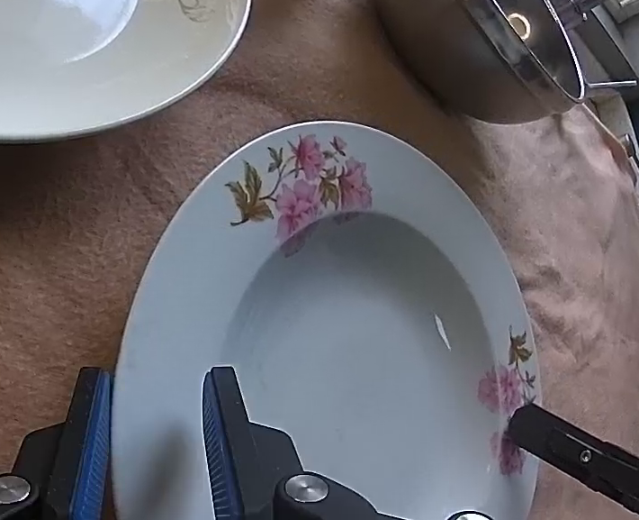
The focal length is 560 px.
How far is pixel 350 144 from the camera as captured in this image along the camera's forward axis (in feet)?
0.626

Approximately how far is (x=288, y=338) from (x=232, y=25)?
0.333ft

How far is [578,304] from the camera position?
1.236 ft

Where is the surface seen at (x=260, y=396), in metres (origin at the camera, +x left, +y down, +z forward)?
(0.017, 0.041, 0.163)

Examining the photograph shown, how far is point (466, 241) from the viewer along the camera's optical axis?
0.231 metres

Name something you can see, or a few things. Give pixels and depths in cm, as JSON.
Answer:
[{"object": "large steel bowl", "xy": [465, 1], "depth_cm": 21.9}]

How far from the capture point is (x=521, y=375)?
240mm

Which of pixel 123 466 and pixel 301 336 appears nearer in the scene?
pixel 123 466

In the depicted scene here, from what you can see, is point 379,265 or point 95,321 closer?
point 95,321

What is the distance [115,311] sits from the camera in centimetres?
14.5

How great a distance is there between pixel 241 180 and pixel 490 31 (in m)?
0.144

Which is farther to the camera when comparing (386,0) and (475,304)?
(386,0)

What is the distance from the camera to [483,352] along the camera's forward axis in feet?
0.758

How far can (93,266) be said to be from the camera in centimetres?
14.3

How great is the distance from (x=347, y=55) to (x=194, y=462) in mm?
194

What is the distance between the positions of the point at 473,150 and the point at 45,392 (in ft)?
0.859

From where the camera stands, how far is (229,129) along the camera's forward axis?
0.191 metres

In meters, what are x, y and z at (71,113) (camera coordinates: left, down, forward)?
(0.062, -0.038, 0.127)
